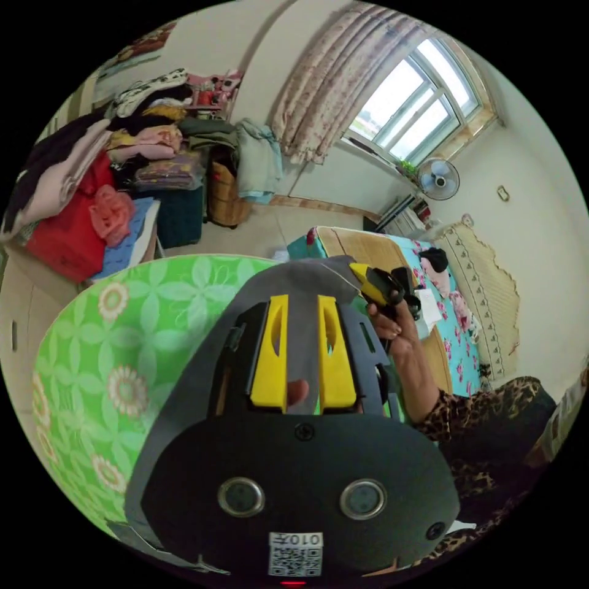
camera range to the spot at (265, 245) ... 1541 mm
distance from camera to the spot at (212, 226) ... 1389 mm
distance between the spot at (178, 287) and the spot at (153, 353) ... 115 mm
